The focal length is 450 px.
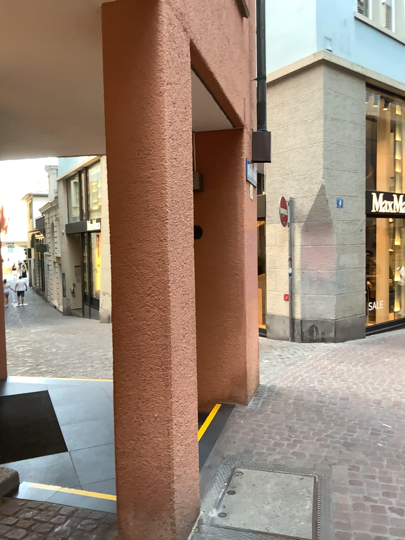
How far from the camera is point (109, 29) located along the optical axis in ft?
6.64

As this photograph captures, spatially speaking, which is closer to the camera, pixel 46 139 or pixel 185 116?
pixel 185 116

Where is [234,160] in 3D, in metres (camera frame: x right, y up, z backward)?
(0.31, 1.00, -4.34)

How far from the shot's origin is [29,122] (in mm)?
3971

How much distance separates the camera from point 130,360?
2.10 m

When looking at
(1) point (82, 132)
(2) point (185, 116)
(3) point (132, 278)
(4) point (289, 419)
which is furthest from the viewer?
(1) point (82, 132)

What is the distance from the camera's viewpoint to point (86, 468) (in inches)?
135

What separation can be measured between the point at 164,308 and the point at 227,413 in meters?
2.41

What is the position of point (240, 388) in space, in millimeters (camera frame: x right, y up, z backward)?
(390, -1246, -4523)

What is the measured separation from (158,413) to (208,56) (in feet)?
7.57

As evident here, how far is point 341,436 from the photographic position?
3703mm

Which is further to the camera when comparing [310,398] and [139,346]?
[310,398]

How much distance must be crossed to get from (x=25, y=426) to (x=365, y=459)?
2986mm

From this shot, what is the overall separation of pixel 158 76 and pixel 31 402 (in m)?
3.83

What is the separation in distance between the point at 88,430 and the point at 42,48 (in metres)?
3.17

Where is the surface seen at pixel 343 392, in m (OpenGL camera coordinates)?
(1.57, -1.42, -4.97)

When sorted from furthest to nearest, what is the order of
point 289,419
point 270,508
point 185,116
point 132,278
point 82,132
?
point 82,132 > point 289,419 > point 270,508 > point 185,116 > point 132,278

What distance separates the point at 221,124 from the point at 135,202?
2.34 meters

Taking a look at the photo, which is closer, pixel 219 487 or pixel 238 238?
pixel 219 487

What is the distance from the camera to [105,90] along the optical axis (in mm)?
2072

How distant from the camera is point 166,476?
6.96ft

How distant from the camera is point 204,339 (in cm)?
460

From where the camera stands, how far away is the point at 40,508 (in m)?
2.62
